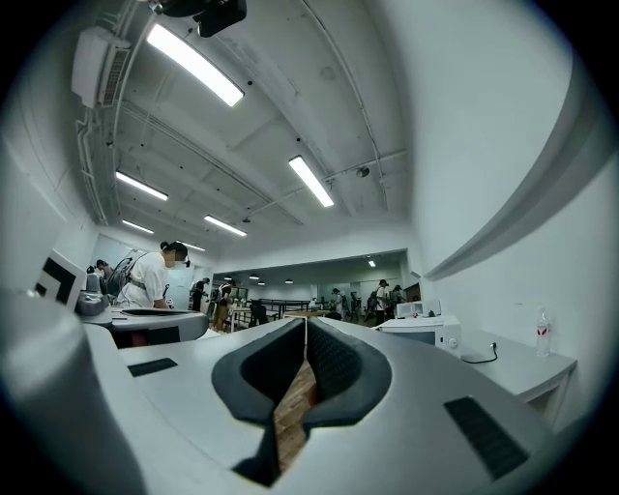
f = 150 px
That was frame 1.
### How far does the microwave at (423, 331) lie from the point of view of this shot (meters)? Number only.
0.54

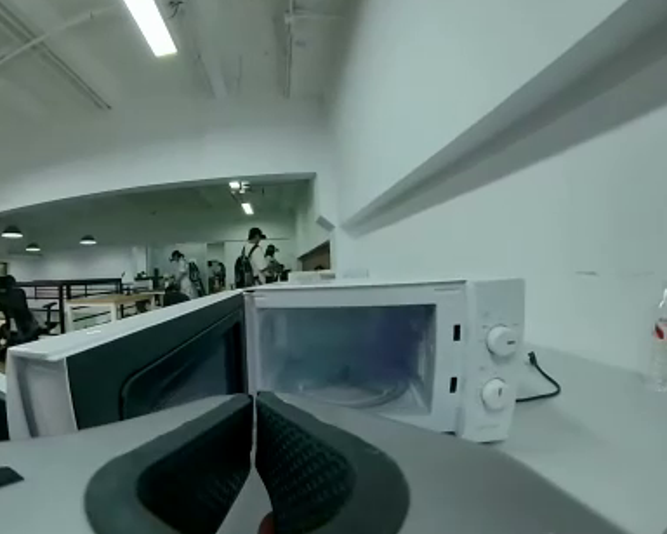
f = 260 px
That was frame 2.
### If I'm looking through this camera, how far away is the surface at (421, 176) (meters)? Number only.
1.37

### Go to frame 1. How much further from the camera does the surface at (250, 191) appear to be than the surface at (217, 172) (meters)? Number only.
0.64

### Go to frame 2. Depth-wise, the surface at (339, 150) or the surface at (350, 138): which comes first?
surface at (350, 138)

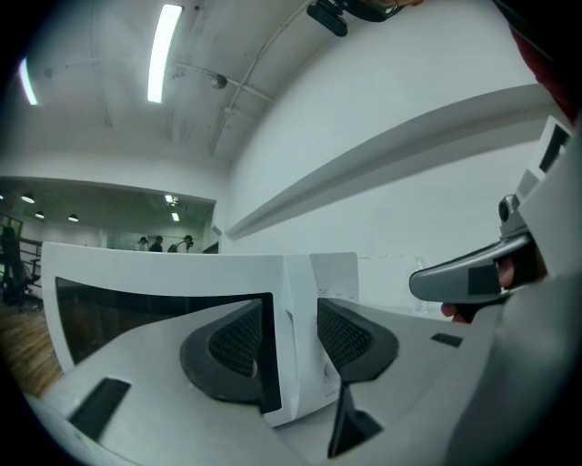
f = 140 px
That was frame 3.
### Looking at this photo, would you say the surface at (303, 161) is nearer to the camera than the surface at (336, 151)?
No

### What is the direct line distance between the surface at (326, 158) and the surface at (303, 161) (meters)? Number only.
0.20

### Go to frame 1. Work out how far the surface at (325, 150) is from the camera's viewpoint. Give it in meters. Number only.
2.05

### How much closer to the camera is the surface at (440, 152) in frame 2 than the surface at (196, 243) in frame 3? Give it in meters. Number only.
4.01

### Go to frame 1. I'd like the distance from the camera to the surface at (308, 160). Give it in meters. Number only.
2.34

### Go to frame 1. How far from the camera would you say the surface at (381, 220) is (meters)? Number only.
3.19

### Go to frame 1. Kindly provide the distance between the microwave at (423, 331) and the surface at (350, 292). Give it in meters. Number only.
4.79

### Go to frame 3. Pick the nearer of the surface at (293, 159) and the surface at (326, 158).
surface at (326, 158)

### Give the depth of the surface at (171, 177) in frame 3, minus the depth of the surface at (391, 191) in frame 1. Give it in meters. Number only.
-0.68

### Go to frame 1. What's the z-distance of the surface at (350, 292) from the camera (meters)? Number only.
5.04

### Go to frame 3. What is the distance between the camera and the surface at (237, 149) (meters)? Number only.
2.31

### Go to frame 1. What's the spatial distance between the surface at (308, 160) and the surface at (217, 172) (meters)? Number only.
1.93

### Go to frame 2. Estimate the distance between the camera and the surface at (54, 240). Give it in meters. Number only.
3.06

